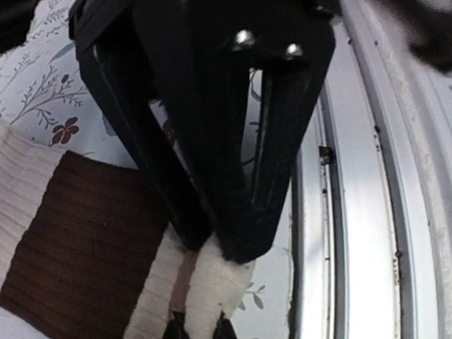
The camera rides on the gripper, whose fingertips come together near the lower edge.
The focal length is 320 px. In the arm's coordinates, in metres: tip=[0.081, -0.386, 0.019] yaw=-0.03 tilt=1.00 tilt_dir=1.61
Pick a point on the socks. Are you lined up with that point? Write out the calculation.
Socks: pixel (82, 250)
Where the gripper would land, going straight down: (204, 334)
Error right in the picture ≈ -0.050 m
Error up in the picture ≈ 0.032 m
Picture right, in the arm's axes = (cos(yaw), sin(yaw)) = (cos(-0.03), sin(-0.03)) = (1.000, -0.030)
Picture up, in the arm's axes = (-sin(yaw), cos(yaw)) = (0.030, 1.000)
Move = error right * picture right + error up * picture up = -0.050 * (1.000, -0.030) + 0.032 * (0.030, 1.000) = (-0.049, 0.034) m
New position = tip + move = (0.081, -0.386) + (-0.049, 0.034) = (0.032, -0.352) m
Distance to move = sqrt((-0.049)^2 + 0.034^2) = 0.060 m
Lined up (within 0.02 m)? 0.060 >= 0.02, so no
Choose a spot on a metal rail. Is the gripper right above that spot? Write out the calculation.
Metal rail: pixel (369, 232)
Where the gripper would land, going straight down: (204, 334)
Error right in the picture ≈ 0.068 m
Error up in the picture ≈ 0.035 m
Picture right, in the arm's axes = (cos(yaw), sin(yaw)) = (cos(-0.03), sin(-0.03)) = (1.000, -0.030)
Picture up, in the arm's axes = (-sin(yaw), cos(yaw)) = (0.030, 1.000)
Move = error right * picture right + error up * picture up = 0.068 * (1.000, -0.030) + 0.035 * (0.030, 1.000) = (0.069, 0.033) m
New position = tip + move = (0.081, -0.386) + (0.069, 0.033) = (0.150, -0.353) m
Distance to move = sqrt(0.069^2 + 0.033^2) = 0.076 m
Lined up (within 0.02 m)? 0.076 >= 0.02, so no
